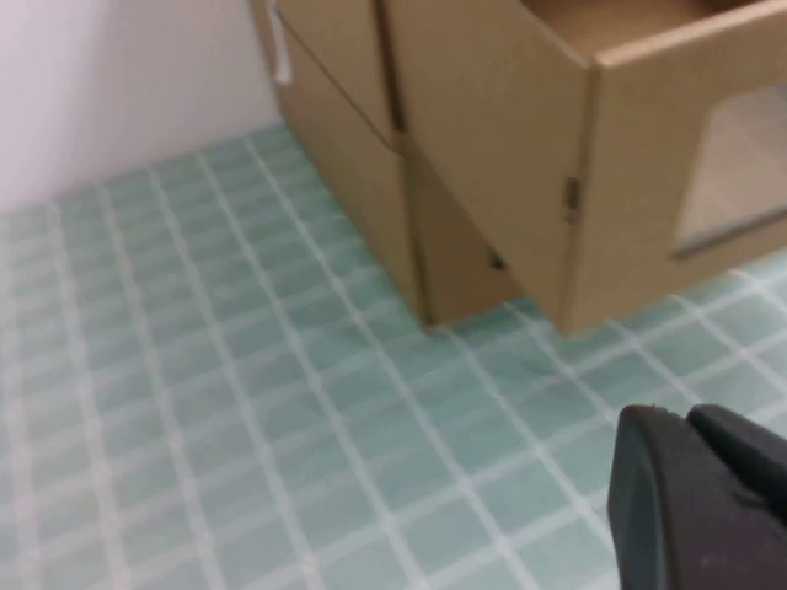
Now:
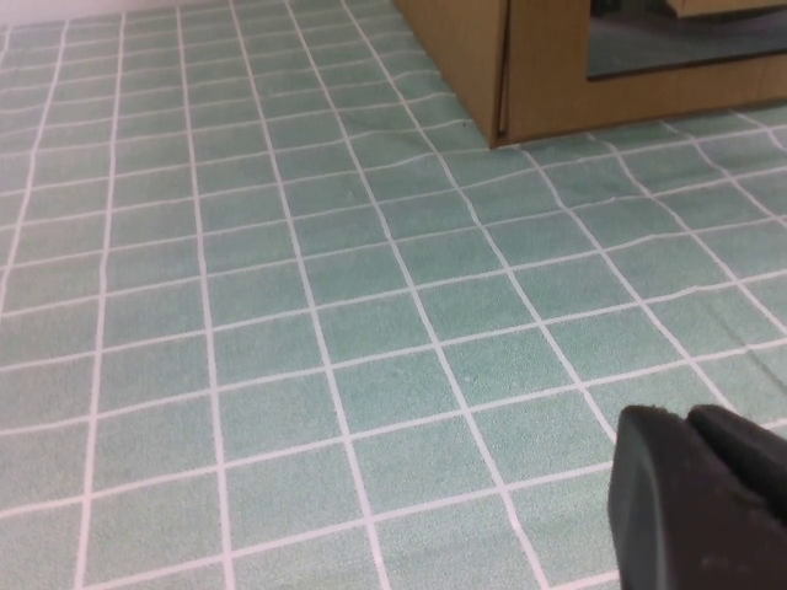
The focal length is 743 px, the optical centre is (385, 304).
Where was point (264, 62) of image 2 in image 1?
[198, 247]
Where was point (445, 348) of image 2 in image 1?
out of view
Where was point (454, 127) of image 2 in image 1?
[387, 308]
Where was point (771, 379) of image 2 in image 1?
hidden
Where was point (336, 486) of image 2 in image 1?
out of view
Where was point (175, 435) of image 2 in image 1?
out of view
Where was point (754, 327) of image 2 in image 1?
hidden
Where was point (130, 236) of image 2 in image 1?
[116, 499]
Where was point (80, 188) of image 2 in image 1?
[57, 445]
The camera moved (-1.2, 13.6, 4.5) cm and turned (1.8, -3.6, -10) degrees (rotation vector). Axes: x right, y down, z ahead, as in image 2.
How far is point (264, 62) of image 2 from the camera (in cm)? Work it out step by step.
Match in image 1: (198, 247)
Lens distortion: small
Without the rotation = (198, 247) rotated by (-1.8, 3.6, 10) degrees = (258, 244)
Disparity in y = 244 - 62 = 182 px
Pixels from centre = 244 - 304 = -60 px
Depth = (focal length · move down - pixels from centre · move ahead) / disparity = (743 · 13.6 - (-60) · 4.5) / 182 = (10104.8 - (-270)) / 182 = 10374.8 / 182 = 57.0 cm
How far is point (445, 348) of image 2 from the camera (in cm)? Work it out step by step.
Match in image 1: out of view, so can't triangulate
Depth ≈ 31.8 cm
